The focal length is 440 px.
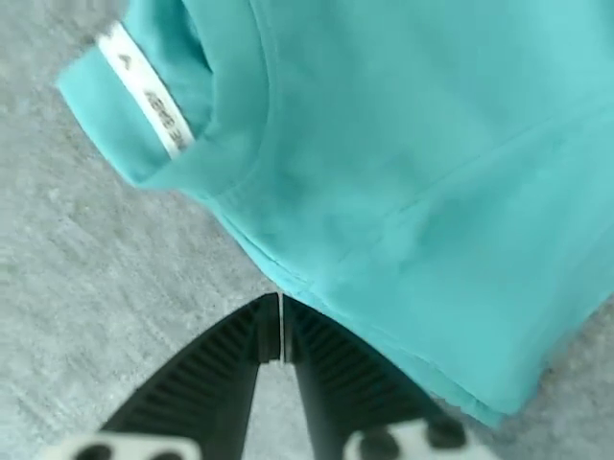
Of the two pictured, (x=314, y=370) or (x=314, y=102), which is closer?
(x=314, y=370)

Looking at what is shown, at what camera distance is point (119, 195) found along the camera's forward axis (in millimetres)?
174

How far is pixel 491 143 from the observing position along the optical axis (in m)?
0.142

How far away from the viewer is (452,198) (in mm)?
147

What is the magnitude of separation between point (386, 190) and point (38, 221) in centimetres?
14.1

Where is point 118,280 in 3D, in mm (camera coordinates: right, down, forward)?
(-78, 23, 189)

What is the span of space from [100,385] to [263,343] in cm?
13.4

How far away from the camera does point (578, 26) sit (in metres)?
0.139

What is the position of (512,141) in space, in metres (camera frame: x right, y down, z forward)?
(0.069, -0.028, 0.142)

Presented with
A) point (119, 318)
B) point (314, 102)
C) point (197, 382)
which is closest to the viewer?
point (197, 382)

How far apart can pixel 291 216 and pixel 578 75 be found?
106mm

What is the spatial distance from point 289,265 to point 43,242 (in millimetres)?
108

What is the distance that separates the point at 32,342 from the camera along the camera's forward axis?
20.5 cm

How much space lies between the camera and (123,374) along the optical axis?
0.682 ft

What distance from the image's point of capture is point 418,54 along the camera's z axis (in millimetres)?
140

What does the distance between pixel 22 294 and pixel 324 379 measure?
0.528ft

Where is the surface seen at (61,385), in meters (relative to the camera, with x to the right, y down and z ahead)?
(-0.116, 0.078, 0.215)

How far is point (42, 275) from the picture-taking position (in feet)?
0.624

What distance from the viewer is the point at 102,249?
0.184 metres

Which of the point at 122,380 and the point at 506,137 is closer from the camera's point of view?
the point at 506,137

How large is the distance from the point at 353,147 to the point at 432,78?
3.2 centimetres

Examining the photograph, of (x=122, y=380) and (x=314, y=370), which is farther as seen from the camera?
(x=122, y=380)

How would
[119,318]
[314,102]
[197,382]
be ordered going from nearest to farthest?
[197,382] < [314,102] < [119,318]
